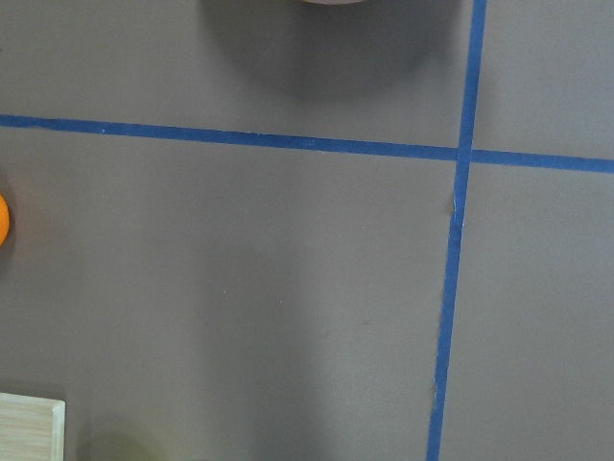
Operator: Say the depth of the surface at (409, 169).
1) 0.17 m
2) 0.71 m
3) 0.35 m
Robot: 3
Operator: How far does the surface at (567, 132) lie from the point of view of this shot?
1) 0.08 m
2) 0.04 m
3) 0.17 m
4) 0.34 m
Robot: 4
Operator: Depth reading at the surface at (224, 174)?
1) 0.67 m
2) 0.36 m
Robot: 2
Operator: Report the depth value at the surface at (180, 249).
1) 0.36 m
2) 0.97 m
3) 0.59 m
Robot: 1
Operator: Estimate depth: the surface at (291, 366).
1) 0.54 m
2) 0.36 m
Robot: 2
